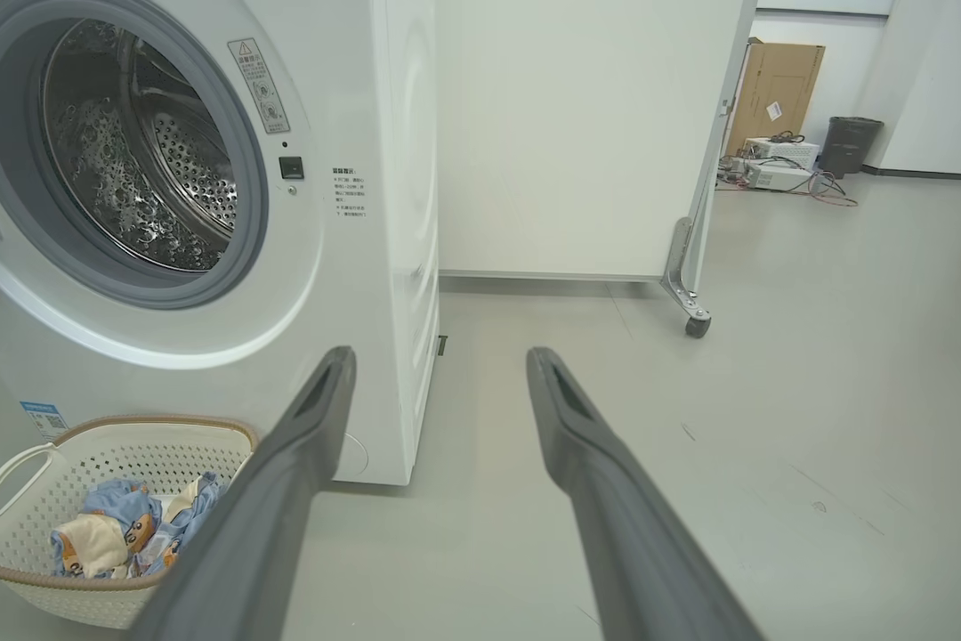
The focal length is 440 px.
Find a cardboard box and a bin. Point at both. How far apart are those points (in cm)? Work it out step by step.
Cardboard box: pixel (777, 90), depth ≈ 249.1 cm
Bin: pixel (846, 142), depth ≈ 233.2 cm
Difference across the image ≈ 46.7 cm
Depth difference = 249.1 − 233.2 = 15.9 cm
Distance = √(difference across the image² + depth difference²) = √(46.7² + 15.9²) = 49.3 cm
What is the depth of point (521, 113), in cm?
93.5
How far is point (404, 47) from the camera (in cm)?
44.9
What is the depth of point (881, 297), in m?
1.12
